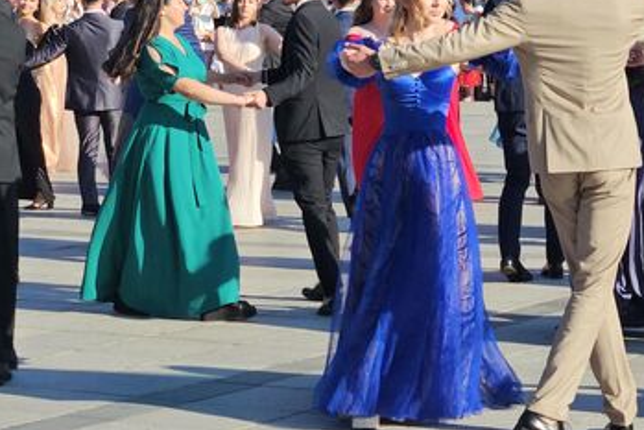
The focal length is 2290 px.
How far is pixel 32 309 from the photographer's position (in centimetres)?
1233

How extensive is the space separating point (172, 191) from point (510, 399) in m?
3.22

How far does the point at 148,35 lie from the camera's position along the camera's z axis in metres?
11.6

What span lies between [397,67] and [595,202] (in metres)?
0.86

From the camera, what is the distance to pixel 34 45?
1756cm

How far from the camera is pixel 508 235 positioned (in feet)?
43.4

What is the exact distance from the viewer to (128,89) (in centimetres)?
1583

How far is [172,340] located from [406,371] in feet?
8.42

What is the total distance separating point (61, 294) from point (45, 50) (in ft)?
10.8

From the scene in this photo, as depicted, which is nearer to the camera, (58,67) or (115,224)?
(115,224)

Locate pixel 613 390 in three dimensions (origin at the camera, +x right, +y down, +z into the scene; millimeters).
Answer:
(1062, 639, 8395)

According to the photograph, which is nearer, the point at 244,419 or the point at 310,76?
the point at 244,419

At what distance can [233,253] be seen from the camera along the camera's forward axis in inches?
471

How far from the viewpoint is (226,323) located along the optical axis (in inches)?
459

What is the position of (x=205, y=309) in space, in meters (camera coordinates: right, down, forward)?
(-0.60, 0.48, 11.78)

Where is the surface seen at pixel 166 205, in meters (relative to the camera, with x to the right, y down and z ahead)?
(-0.80, -0.05, 11.86)

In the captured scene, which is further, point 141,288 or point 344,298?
point 141,288

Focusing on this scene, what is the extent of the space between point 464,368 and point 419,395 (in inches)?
8.0

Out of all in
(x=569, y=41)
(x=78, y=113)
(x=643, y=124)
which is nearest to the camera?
(x=569, y=41)

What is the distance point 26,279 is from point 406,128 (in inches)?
196

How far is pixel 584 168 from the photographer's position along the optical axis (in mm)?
8154

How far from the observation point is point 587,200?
826 centimetres

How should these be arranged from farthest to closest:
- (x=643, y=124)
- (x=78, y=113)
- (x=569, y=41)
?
1. (x=78, y=113)
2. (x=643, y=124)
3. (x=569, y=41)
